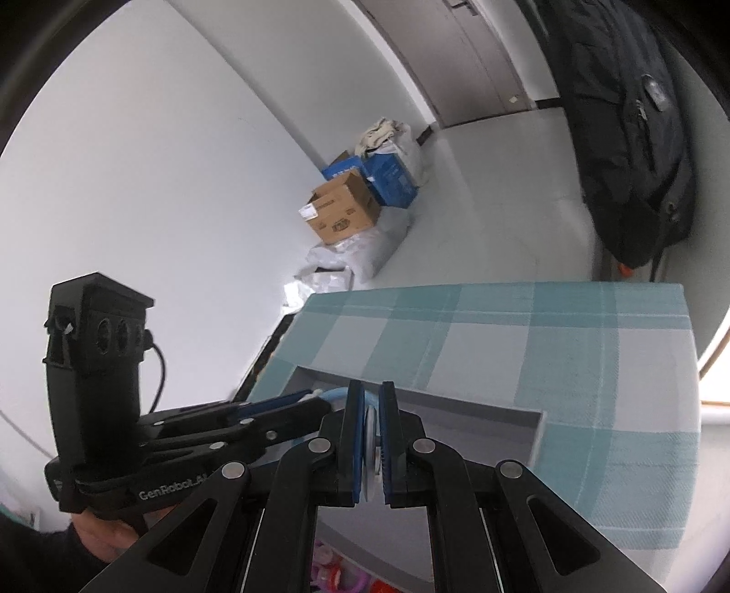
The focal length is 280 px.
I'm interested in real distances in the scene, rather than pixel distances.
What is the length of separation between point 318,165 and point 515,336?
138.7 cm

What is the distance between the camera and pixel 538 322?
19.2cm

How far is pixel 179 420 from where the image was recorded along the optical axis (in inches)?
5.39

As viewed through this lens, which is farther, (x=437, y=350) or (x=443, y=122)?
(x=443, y=122)

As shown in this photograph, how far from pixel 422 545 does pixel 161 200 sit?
1.154 meters

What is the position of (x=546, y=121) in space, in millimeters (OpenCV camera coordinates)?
(1158, -1294, 1253)

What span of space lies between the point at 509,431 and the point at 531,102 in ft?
7.937

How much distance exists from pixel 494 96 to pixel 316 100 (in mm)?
1417

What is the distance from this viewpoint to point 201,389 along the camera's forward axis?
0.927m

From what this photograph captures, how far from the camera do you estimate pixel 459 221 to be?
41.87 inches

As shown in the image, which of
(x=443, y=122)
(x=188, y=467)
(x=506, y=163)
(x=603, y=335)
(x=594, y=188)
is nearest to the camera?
(x=188, y=467)

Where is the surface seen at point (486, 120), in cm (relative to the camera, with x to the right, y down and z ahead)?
(91.2, -156.3, 170.4)

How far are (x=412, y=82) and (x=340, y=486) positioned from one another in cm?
259.4

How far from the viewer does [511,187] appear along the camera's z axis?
3.374 feet

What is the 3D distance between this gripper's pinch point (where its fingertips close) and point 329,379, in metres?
0.088

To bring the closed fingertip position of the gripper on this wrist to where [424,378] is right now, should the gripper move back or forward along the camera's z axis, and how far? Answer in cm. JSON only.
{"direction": "forward", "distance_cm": 9.3}

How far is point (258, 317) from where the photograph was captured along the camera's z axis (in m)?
1.097

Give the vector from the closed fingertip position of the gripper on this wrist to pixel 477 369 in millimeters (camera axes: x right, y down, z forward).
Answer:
(79, 4, 72)

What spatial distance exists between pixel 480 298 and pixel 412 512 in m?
0.185

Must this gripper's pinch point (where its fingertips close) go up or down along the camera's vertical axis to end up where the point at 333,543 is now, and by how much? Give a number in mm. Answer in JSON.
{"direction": "down", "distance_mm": 81}

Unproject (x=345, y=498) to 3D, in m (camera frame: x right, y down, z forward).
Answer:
(-0.007, 0.047, 0.062)

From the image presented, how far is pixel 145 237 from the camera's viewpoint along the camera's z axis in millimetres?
727

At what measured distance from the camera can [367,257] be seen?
1079mm

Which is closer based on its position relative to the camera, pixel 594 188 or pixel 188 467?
pixel 188 467

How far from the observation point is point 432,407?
0.510 ft

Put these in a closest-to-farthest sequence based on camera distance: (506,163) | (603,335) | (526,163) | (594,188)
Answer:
(603,335) → (594,188) → (526,163) → (506,163)
